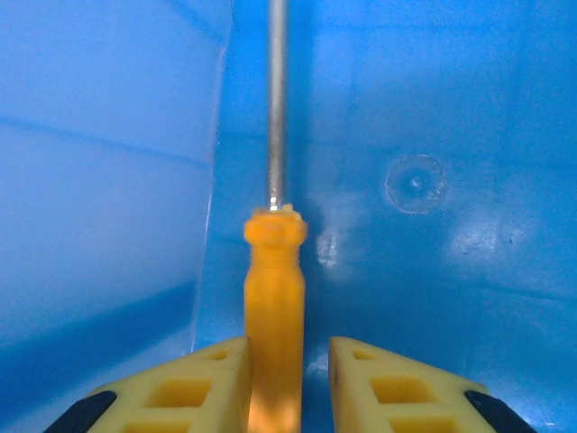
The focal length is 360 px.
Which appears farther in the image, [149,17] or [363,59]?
[363,59]

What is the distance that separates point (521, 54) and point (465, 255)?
0.176 ft

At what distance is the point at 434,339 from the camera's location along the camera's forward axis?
0.322 ft

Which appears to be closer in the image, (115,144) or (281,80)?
(115,144)

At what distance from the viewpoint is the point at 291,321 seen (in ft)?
0.29

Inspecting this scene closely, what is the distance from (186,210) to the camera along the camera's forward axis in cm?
10.2

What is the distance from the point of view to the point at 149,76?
0.08 metres

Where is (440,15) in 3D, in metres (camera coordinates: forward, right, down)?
(0.094, 0.041, -0.055)

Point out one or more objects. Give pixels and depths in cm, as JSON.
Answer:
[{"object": "blue bin", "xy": [433, 108], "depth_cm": 9.6}, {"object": "screwdriver", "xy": [272, 289], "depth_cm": 8.7}]

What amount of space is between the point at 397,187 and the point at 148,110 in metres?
0.07

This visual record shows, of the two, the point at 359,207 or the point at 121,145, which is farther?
the point at 359,207

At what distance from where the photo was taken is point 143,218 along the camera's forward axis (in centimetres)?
8.6

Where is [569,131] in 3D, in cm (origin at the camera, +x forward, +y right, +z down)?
(8.7, 7.0, -2.2)

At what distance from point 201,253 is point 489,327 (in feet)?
0.28

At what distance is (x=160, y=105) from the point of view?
0.09m

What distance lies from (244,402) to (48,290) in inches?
1.84

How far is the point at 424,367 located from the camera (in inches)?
2.85

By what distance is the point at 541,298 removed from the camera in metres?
0.09
